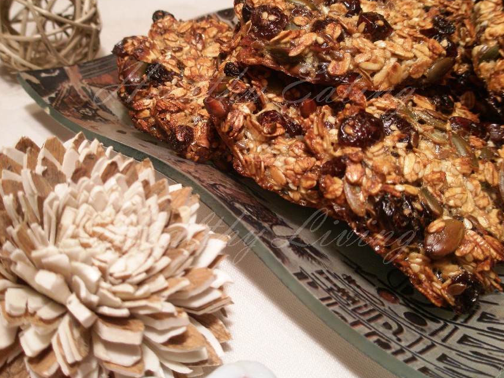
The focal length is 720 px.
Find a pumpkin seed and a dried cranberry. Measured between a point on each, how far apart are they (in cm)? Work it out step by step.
Pumpkin seed: at (445, 240), depth ≈ 17.9 cm
Dried cranberry: at (401, 217), depth ≈ 17.9 cm
Difference in the image plane ≈ 1.2 cm
Depth difference = 17.9 - 17.9 = 0.0 cm
Distance = sqrt(difference in the image plane^2 + depth difference^2) = sqrt(1.2^2 + 0.0^2) = 1.2 cm
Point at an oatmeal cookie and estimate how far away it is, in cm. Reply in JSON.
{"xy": [383, 174], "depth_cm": 18.4}
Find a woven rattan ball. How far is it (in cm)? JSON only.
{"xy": [42, 15], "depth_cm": 25.1}
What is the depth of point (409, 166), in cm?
18.6
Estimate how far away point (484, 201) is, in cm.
19.4
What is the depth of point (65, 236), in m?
0.158
